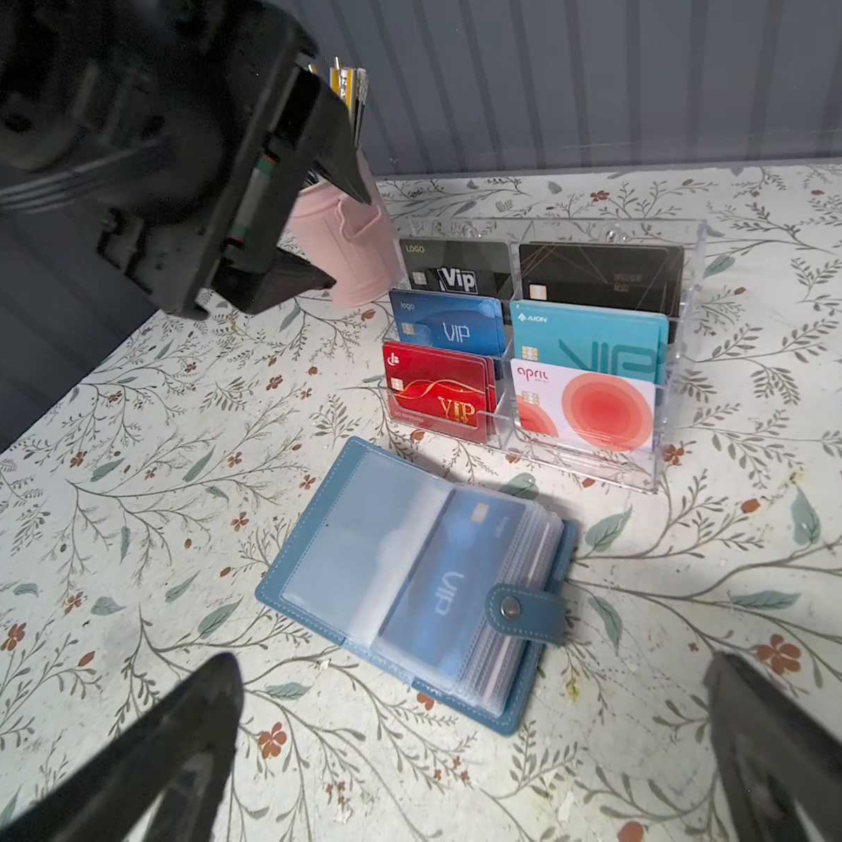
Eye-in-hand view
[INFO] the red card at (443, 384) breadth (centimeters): 5.8
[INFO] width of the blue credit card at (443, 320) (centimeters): 3.6
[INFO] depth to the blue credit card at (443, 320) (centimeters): 32.1
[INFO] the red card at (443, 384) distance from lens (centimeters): 32.2
